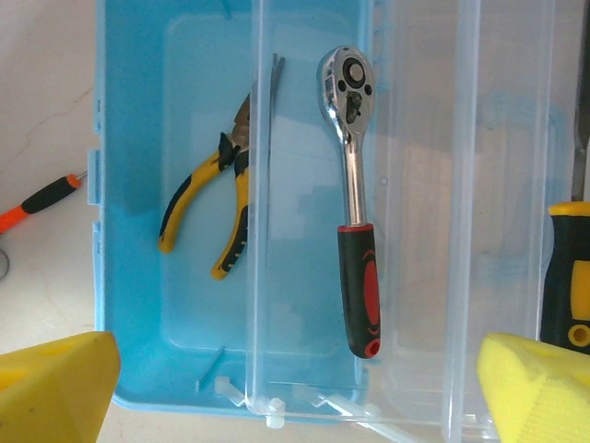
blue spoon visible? no
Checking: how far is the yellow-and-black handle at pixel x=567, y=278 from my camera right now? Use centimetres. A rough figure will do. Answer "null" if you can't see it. 14 centimeters
